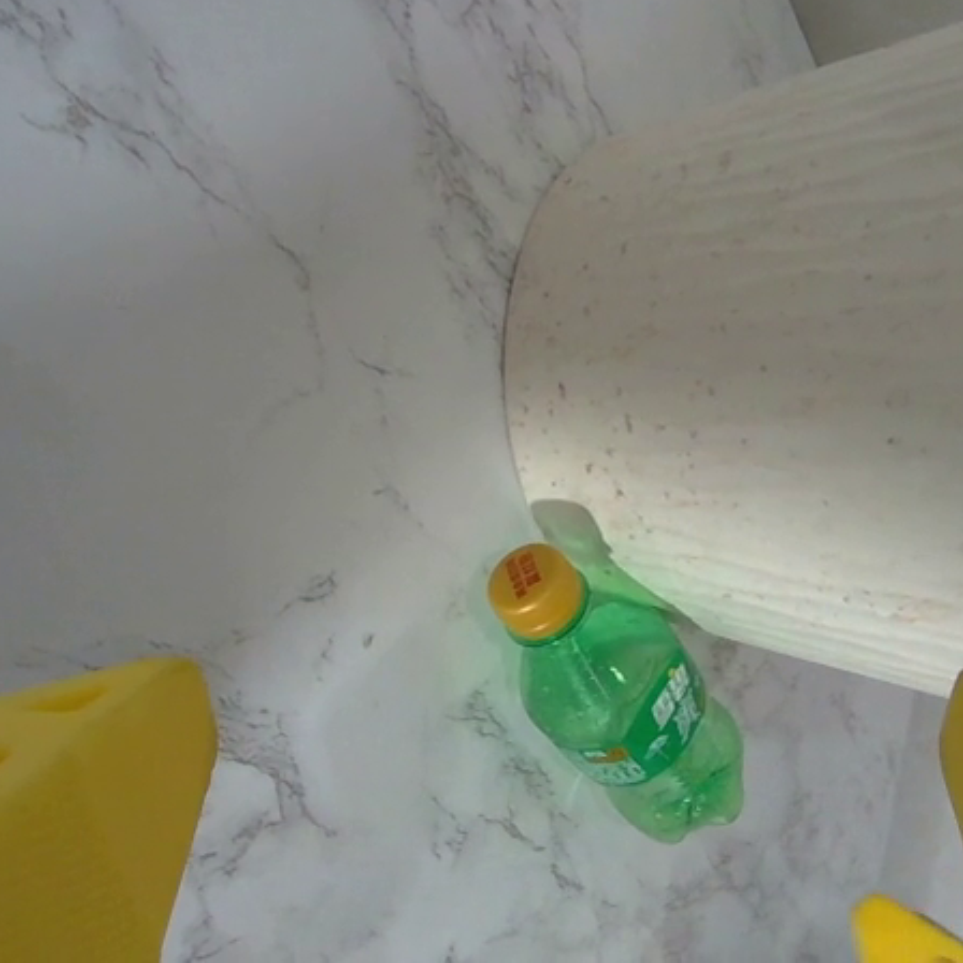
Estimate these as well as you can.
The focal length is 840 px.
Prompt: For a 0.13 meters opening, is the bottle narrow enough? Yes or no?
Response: Yes

